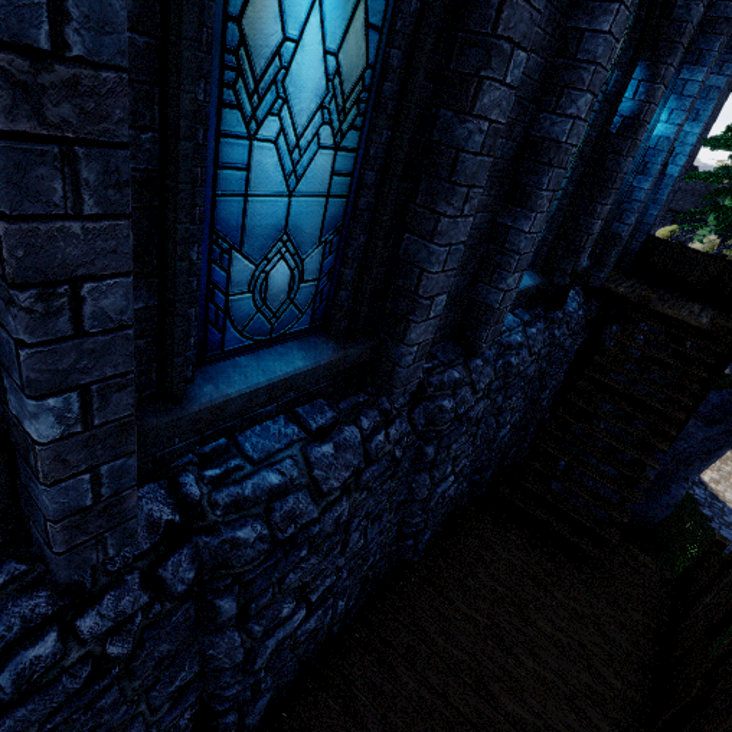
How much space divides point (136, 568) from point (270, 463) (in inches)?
45.5

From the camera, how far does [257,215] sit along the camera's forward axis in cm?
288

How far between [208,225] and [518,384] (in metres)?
6.06

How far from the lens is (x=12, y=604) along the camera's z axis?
95.1 inches

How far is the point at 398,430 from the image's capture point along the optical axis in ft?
16.2

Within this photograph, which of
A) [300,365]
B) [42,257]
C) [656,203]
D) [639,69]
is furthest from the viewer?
[656,203]

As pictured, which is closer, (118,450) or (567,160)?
(118,450)

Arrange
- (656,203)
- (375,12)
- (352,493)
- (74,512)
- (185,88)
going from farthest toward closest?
(656,203), (352,493), (375,12), (74,512), (185,88)

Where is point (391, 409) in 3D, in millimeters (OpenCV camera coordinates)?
(269, 470, 4936)

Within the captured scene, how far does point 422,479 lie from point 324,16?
4.87 meters

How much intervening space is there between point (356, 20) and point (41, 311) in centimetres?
243

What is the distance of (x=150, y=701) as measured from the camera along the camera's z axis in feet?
11.0

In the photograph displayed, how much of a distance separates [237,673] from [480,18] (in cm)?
548

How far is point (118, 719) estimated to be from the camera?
3129 millimetres

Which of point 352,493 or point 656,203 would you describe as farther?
point 656,203

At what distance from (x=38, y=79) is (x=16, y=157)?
0.79ft

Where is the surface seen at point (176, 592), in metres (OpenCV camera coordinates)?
(-1.27, 1.52, 3.10)

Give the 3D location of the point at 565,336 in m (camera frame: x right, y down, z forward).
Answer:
(3.90, -0.58, 9.03)

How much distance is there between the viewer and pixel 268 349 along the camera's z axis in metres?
3.56

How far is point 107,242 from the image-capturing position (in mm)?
1765

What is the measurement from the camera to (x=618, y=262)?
12479mm

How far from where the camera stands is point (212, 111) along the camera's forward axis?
2346mm
